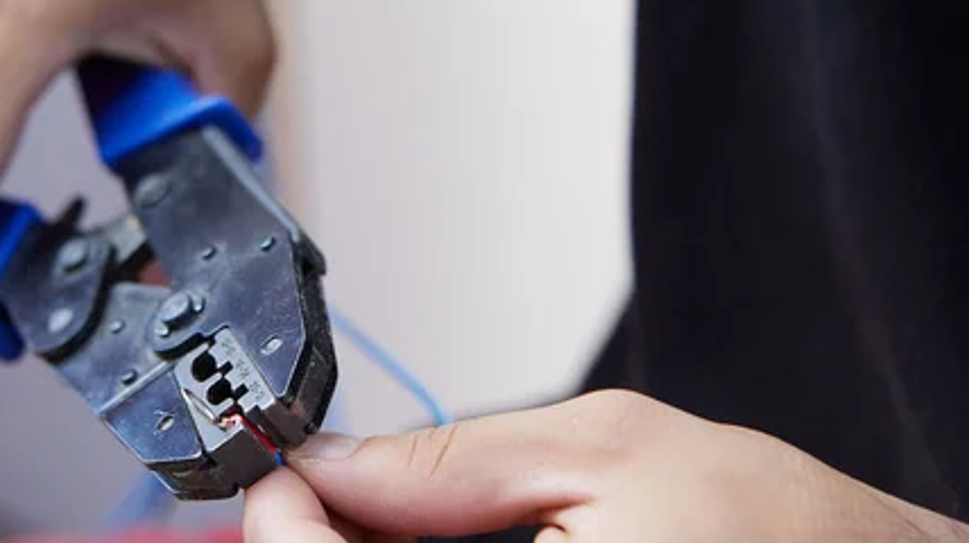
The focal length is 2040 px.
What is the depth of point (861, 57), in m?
0.540
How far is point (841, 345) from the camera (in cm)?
59.4
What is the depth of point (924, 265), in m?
0.537
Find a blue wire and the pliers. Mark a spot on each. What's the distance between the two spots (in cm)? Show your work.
Blue wire: at (392, 367), depth ≈ 61.8 cm
Pliers: at (191, 329), depth ≈ 51.6 cm
Gap across the image ≈ 5.8 cm
Depth gap = 61.8 - 51.6 = 10.2 cm
Total distance = √(gap across the image² + depth gap²) = √(5.8² + 10.2²) = 11.7 cm
